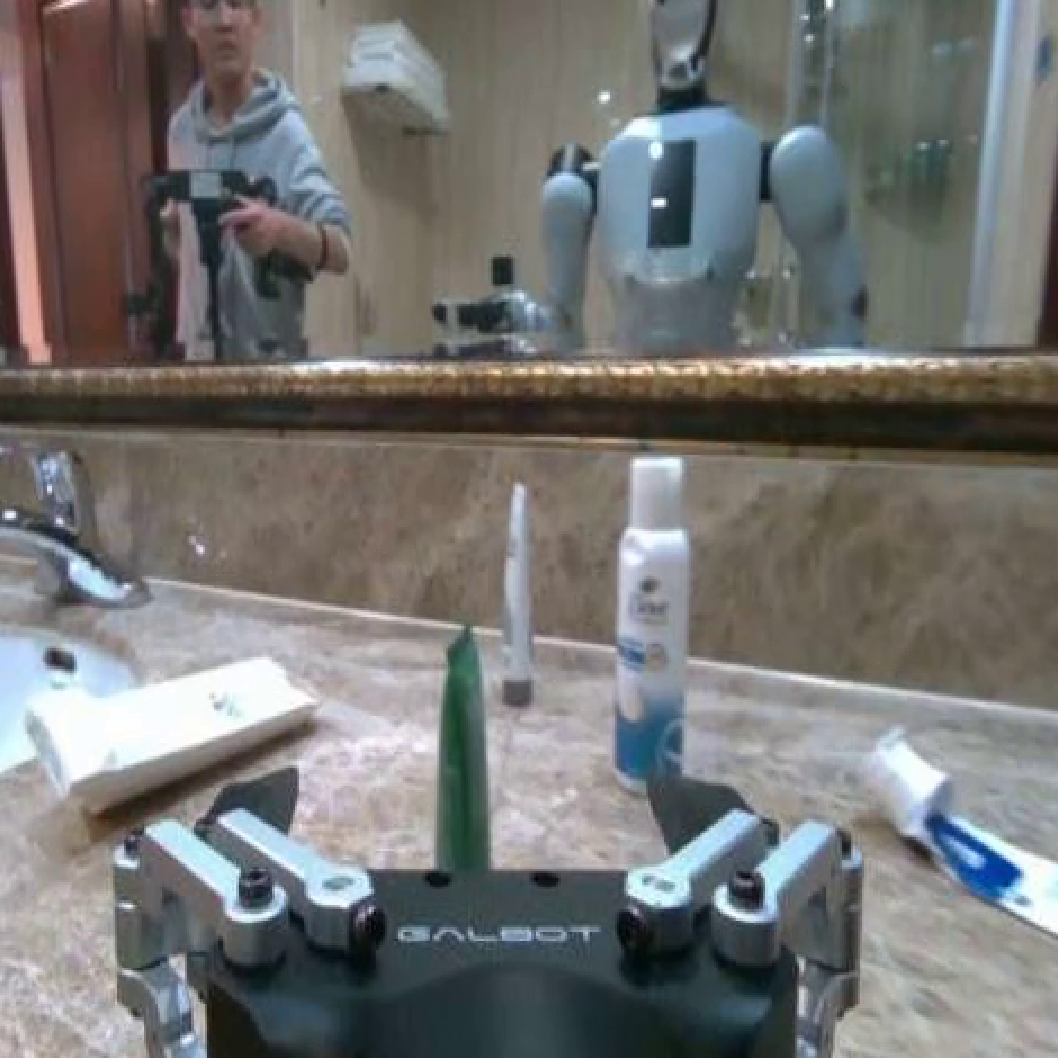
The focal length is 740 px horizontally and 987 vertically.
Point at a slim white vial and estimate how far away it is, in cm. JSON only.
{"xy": [518, 597], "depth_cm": 50.2}
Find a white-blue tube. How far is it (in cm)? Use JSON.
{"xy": [1002, 861], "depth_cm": 34.5}
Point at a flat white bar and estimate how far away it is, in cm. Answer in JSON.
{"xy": [172, 728], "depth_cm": 41.2}
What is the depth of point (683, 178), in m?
1.26
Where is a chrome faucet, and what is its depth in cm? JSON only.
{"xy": [48, 523], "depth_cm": 70.5}
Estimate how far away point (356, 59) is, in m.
2.52
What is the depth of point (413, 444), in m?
0.66
